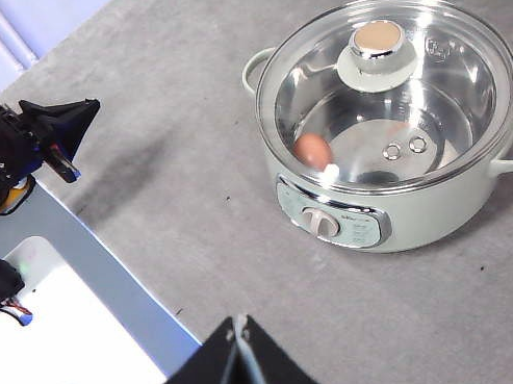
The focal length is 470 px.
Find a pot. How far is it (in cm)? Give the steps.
Pixel: (439, 224)
Opposite edges: (276, 189), (510, 48)
Span in the image = sqrt((510 - 276)^2 + (189 - 48)^2) = 273 px
Physical span: about 24.8 cm
Distance from the camera = focal length * physical span / span in the image = 470 * 24.8 / 273 = 42.7 cm
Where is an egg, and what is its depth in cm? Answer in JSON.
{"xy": [313, 148], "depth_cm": 52.8}
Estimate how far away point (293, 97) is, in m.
0.53
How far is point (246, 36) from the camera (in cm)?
73.7
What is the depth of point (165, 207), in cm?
62.0
